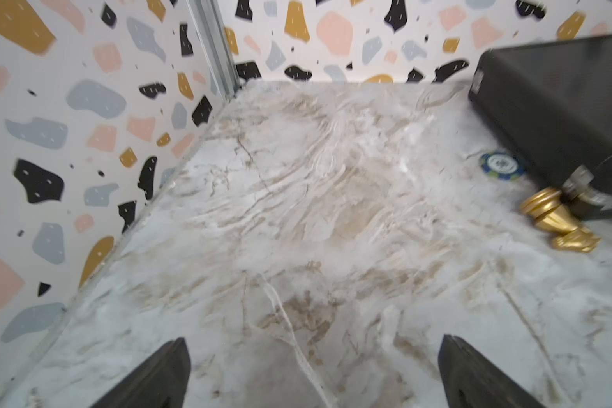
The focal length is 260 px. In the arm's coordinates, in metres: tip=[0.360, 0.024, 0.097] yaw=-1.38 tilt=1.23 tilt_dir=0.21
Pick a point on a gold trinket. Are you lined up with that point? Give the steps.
Gold trinket: at (552, 221)
Spot straight below the gripper: (325, 400)
Offset right in the image ≈ 0.184 m
Offset up in the image ≈ 0.103 m
Image right, in the arm's axes = (cos(yaw), sin(yaw)) = (cos(-1.38), sin(-1.38)) = (0.190, -0.982)
Image up, in the arm's axes = (-sin(yaw), cos(yaw)) = (0.982, 0.190)
Move = offset right × image right + offset up × image up = 0.184 × (0.190, -0.982) + 0.103 × (0.982, 0.190) = (0.136, -0.161) m
New position = tip + move = (0.360, 0.024) + (0.136, -0.161) = (0.496, -0.137) m
Length of the move = √(0.136² + (-0.161)²) = 0.211 m
Lined up (within 0.02 m)? 0.211 ≥ 0.02, so no
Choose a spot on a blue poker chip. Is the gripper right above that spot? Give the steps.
Blue poker chip: at (500, 166)
Spot straight below the gripper: (325, 400)
Offset right in the image ≈ 0.186 m
Offset up in the image ≈ 0.180 m
Image right, in the arm's axes = (cos(yaw), sin(yaw)) = (cos(-1.38), sin(-1.38)) = (0.190, -0.982)
Image up, in the arm's axes = (-sin(yaw), cos(yaw)) = (0.982, 0.190)
Move = offset right × image right + offset up × image up = 0.186 × (0.190, -0.982) + 0.180 × (0.982, 0.190) = (0.212, -0.148) m
New position = tip + move = (0.360, 0.024) + (0.212, -0.148) = (0.572, -0.124) m
Length of the move = √(0.212² + (-0.148)²) = 0.259 m
Lined up (within 0.02 m)? 0.259 ≥ 0.02, so no
